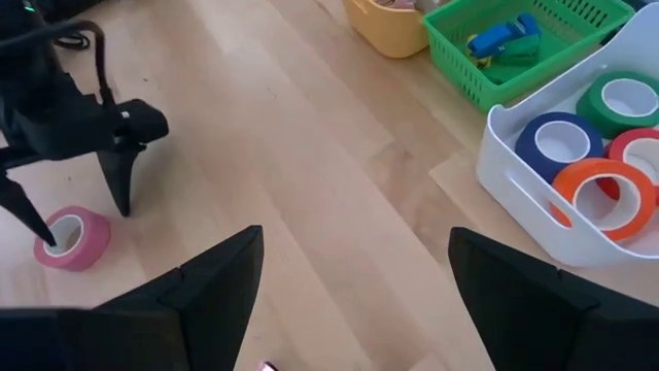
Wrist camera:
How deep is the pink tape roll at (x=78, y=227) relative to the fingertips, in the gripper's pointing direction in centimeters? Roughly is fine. approx. 21 cm
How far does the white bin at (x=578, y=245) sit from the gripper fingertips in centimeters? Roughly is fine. approx. 21 cm
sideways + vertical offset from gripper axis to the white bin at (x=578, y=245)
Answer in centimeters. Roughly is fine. 16 cm right, 7 cm down
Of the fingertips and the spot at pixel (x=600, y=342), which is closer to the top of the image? the fingertips
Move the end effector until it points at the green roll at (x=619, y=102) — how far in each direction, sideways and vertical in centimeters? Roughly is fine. 26 cm right, 2 cm up
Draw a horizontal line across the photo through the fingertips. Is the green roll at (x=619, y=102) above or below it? above
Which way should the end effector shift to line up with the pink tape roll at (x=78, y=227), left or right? left
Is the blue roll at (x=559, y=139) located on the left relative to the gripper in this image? no
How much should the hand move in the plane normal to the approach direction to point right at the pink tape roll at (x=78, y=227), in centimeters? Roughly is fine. 27 cm left, 11 cm down
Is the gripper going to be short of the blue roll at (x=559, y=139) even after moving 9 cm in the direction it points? yes
